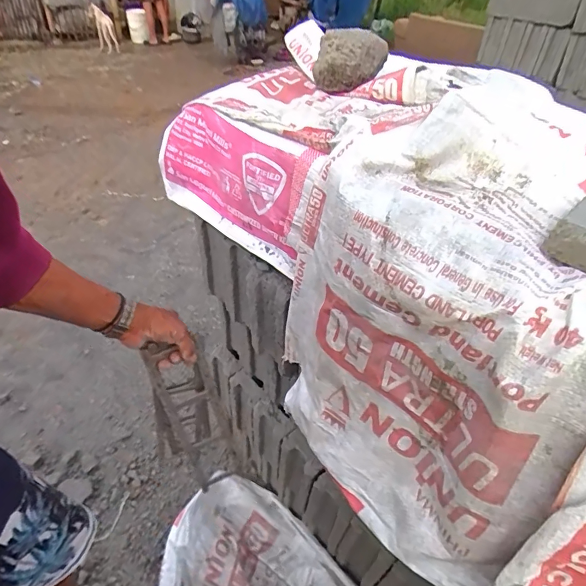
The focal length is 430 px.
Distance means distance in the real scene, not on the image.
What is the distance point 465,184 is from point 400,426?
0.940 feet

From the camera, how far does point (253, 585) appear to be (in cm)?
110.0

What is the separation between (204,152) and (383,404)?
0.480 m

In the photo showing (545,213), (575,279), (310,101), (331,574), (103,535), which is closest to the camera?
(575,279)

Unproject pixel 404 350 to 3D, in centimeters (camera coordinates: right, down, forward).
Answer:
(12.2, 6.3, 47.1)

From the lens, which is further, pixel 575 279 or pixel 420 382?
pixel 420 382

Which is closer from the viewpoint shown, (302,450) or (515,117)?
(515,117)

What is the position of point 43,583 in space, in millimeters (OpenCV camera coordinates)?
(-379, 442, 655)

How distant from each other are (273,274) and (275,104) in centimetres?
26.1

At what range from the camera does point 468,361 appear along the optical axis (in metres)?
0.408

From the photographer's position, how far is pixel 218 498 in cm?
119.3

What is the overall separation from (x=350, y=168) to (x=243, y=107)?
0.253 meters

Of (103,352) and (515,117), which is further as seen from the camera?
(103,352)

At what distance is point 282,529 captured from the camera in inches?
45.61

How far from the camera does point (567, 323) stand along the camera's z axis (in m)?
0.353

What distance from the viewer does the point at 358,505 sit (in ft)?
1.891

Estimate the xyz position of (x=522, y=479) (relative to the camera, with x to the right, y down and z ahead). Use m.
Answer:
(0.212, 0.172, 0.398)

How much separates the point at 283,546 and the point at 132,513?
0.444 meters

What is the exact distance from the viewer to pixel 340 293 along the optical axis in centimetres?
50.4

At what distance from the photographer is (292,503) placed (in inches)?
46.05

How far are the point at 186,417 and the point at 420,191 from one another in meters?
0.630

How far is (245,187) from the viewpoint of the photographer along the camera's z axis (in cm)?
64.6

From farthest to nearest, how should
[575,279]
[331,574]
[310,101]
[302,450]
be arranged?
[331,574], [302,450], [310,101], [575,279]
